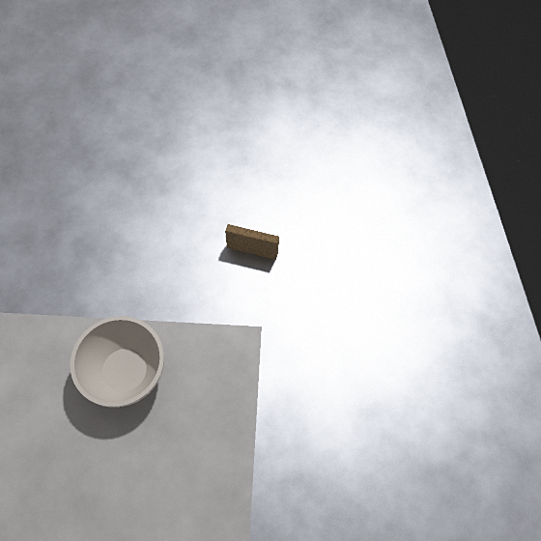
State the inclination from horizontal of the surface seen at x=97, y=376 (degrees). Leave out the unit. 47
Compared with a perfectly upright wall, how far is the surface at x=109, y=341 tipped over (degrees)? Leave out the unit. 37
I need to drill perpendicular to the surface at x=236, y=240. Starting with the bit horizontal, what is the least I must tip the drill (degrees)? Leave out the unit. 0
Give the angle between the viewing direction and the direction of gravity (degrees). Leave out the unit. 24
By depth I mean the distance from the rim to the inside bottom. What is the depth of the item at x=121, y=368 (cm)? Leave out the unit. 3.9
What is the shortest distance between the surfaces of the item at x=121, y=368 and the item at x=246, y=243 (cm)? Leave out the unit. 14.0
